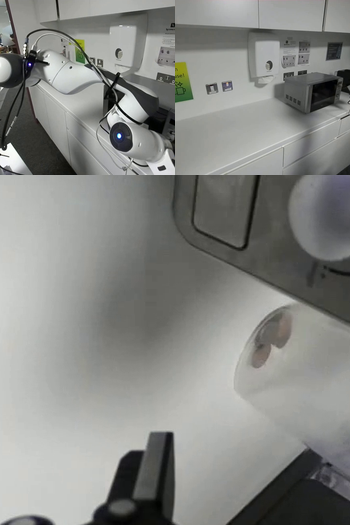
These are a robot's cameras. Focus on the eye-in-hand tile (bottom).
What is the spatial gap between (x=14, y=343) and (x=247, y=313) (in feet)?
0.547

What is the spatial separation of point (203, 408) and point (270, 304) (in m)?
0.079

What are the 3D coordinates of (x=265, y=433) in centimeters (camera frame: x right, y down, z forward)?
(7.6, 7.0, 48.5)

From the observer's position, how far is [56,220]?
21.6 centimetres

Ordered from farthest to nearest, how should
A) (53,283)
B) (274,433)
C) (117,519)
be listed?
1. (274,433)
2. (53,283)
3. (117,519)

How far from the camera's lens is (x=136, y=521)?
11.1 cm

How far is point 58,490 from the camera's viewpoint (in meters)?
0.293

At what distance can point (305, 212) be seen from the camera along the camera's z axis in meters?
0.188

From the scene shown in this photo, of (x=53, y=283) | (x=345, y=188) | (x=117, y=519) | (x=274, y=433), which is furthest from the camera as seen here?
(x=274, y=433)

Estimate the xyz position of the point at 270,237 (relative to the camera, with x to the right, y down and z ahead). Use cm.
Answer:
(3.5, -4.1, 21.3)

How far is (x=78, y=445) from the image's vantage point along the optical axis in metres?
0.289

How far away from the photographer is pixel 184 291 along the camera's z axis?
29.6 cm

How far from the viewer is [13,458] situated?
0.258m

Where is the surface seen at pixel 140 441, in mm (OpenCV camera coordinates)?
(-19, 52, 332)

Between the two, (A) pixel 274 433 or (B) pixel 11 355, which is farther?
(A) pixel 274 433

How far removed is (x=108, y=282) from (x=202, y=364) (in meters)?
0.111

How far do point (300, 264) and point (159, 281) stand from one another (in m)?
0.086

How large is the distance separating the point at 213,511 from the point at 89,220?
0.316 meters

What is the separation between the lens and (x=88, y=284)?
243 mm

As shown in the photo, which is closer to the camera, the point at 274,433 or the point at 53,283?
the point at 53,283

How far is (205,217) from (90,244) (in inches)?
1.80

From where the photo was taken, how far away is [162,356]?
30.8 centimetres

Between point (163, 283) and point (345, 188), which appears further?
point (163, 283)
